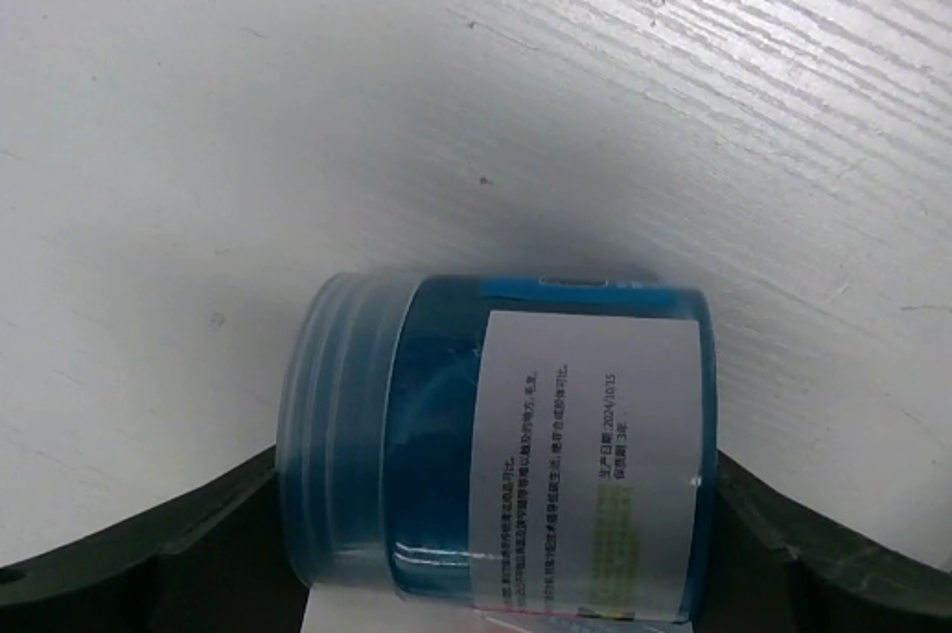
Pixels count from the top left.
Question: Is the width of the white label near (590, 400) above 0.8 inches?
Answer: yes

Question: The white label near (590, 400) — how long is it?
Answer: 1.9 inches

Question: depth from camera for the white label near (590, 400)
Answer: 4.3 inches

